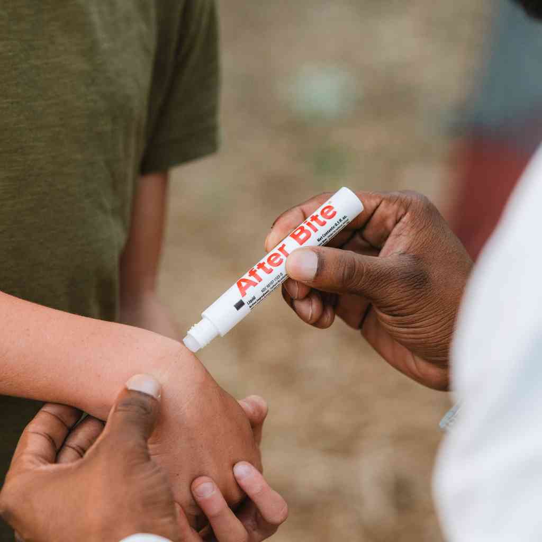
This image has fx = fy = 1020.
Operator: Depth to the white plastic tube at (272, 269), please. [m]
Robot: About 0.473m from the camera.
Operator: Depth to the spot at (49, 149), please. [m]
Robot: About 0.464m from the camera.
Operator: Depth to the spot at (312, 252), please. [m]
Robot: About 0.461m from the camera.
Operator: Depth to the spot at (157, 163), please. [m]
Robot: About 0.565m from the camera.
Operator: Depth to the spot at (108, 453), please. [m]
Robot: About 0.396m from the camera.
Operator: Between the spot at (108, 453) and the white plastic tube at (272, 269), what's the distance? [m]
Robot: ~0.123m
